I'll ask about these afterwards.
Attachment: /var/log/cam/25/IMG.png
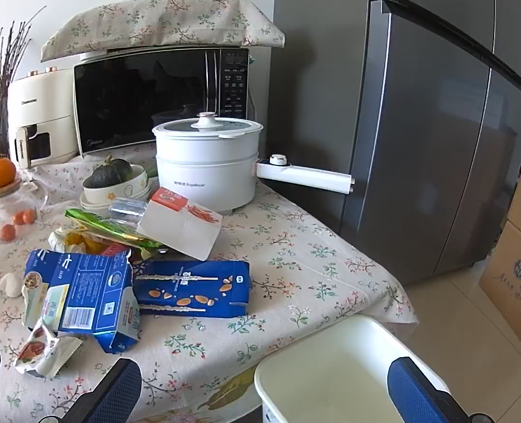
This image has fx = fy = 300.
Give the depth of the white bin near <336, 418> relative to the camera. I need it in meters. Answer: The white bin near <336, 418> appears at a camera distance of 0.423 m.
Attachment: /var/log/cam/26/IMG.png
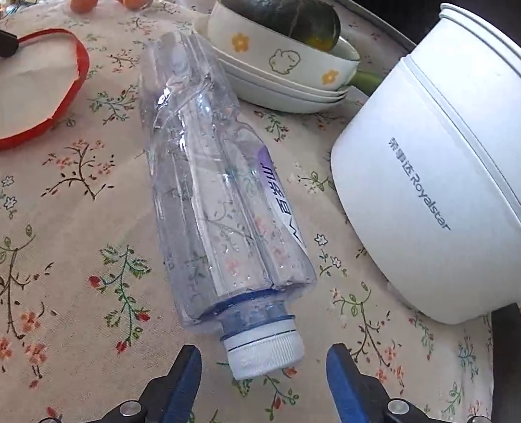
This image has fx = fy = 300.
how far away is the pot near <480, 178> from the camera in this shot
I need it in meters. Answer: Along the camera's viewing axis, the pot near <480, 178> is 0.126 m out.
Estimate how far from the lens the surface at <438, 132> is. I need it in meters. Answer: From the viewpoint of this photo, the surface at <438, 132> is 0.143 m away.
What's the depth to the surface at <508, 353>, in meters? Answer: The z-distance from the camera to the surface at <508, 353> is 0.285 m.
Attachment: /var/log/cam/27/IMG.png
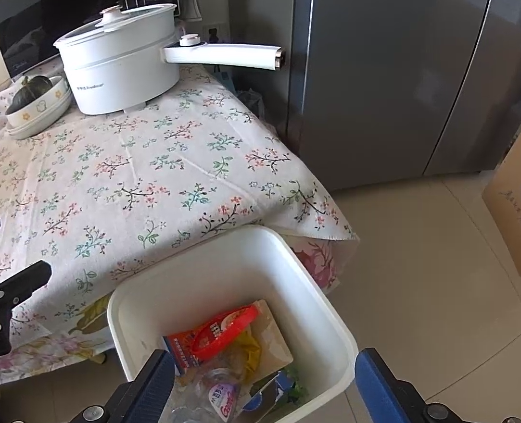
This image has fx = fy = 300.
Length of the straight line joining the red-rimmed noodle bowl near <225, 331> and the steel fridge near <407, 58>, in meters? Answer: Going straight from the red-rimmed noodle bowl near <225, 331> to the steel fridge near <407, 58> covers 0.582 m.
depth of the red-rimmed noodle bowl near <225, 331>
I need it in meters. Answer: The estimated depth of the red-rimmed noodle bowl near <225, 331> from the camera is 0.347 m.
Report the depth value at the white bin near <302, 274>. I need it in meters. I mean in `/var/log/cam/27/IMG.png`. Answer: Measured from the camera, the white bin near <302, 274> is 0.320 m away.
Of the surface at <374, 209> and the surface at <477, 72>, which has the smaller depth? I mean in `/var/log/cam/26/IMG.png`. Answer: In the depth comparison of the surface at <374, 209> and the surface at <477, 72>, the closer one is the surface at <477, 72>.
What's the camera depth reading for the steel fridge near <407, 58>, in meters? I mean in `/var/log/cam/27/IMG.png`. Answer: Along the camera's viewing axis, the steel fridge near <407, 58> is 0.474 m out.
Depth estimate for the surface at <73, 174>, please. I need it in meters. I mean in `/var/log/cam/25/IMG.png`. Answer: The image puts the surface at <73, 174> at a depth of 0.702 m.
